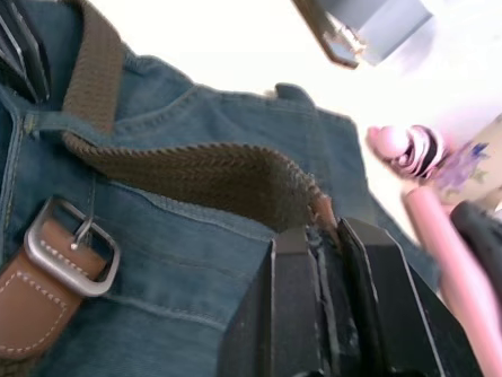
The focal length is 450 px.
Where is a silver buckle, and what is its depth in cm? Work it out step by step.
Position in the image: (84, 286)
Edges: (34, 221), (114, 276)
Size in the image = √((114 − 34)² + (276 − 221)²) = 97 px
Real size ≈ 4.1 cm
Depth = focal length × real size ÷ size in the image = 450 × 4.1 ÷ 97 = 19.0 cm
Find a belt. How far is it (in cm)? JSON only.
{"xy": [20, 314], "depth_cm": 17.2}
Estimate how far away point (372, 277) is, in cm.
6.9
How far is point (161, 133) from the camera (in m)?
0.310
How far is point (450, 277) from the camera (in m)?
0.496
